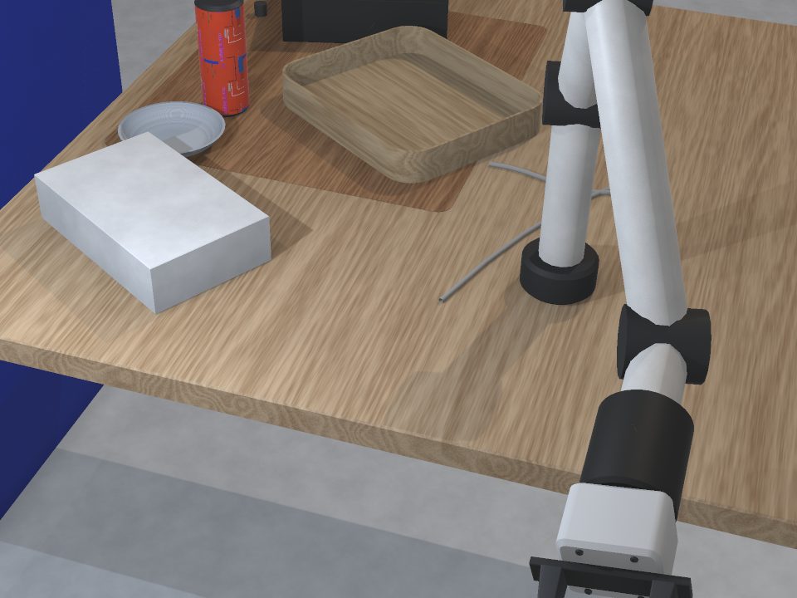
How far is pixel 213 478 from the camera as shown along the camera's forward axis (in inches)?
80.33

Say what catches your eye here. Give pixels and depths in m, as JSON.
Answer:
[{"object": "tray", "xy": [412, 102], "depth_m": 1.458}, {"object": "can", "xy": [222, 56], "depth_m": 1.378}]

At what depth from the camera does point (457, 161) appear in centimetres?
134.4

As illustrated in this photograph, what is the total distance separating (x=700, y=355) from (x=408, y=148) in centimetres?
56.5

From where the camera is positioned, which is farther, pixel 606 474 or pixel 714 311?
pixel 714 311

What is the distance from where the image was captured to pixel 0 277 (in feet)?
3.874

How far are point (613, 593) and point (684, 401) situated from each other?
297 millimetres

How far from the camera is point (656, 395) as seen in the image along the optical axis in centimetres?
84.3

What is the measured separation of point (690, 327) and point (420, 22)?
2.560 feet

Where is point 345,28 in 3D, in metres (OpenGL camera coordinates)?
(-0.065, 0.335, -1.569)

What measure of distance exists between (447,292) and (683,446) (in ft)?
1.242

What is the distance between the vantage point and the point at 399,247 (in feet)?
4.044

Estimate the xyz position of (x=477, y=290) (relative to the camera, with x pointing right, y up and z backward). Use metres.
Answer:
(0.074, 0.008, -1.181)

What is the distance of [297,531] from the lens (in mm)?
1954

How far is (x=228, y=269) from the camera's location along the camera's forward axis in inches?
46.36

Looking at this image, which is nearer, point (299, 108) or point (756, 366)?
point (756, 366)

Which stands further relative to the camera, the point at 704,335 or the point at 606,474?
the point at 704,335

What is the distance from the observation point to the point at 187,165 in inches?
49.11
